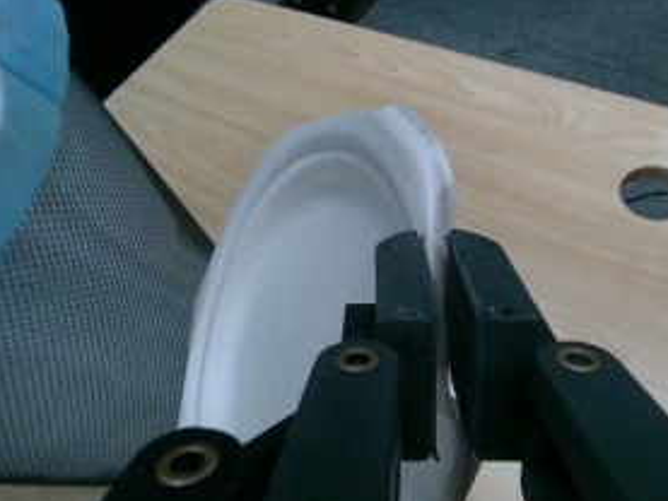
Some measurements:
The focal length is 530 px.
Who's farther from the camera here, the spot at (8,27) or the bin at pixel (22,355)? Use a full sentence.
In terms of distance to the camera, between the spot at (8,27) and the bin at pixel (22,355) the larger belongs to the bin at pixel (22,355).
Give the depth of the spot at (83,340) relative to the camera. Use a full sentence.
The spot at (83,340) has a depth from the camera of 26.9 cm.
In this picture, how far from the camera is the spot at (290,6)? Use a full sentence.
In this image, the depth of the spot at (290,6) is roughly 166.5 cm.
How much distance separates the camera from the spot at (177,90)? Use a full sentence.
The z-distance from the camera to the spot at (177,90) is 58.9 cm.
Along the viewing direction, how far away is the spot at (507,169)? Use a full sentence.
The estimated depth of the spot at (507,169) from the camera is 41.8 cm.
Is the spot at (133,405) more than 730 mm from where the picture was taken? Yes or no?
No
